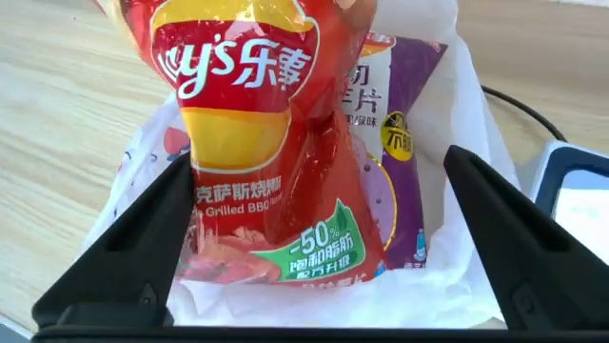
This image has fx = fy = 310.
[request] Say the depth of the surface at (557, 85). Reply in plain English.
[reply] 33.5 cm or so.
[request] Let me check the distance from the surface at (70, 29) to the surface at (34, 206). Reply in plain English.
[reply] Straight line: 29.8 cm.
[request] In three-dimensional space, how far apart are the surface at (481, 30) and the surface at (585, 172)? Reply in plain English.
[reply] Approximately 25.7 cm.
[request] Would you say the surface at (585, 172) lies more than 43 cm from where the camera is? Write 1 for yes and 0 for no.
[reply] 0
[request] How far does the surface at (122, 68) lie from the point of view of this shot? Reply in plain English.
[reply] I'd estimate 39.5 cm.
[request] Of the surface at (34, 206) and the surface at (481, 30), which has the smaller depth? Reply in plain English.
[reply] That's the surface at (34, 206).
